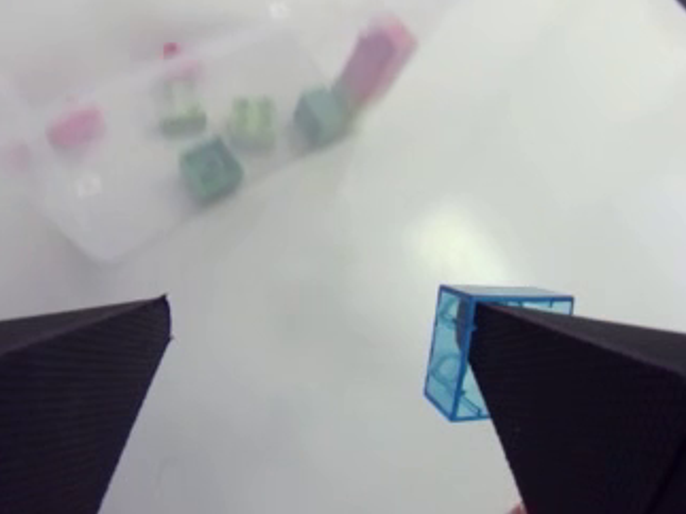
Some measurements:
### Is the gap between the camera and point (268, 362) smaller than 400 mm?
yes

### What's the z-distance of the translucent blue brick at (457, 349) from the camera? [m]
0.110 m, roughly.

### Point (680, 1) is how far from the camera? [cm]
I'd say 97.6 cm.

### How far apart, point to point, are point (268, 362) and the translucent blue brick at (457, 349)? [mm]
My estimate is 192 mm.

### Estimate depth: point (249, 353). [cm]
Estimated at 28.2 cm.

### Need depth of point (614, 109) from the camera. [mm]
Somewhere near 463 mm.

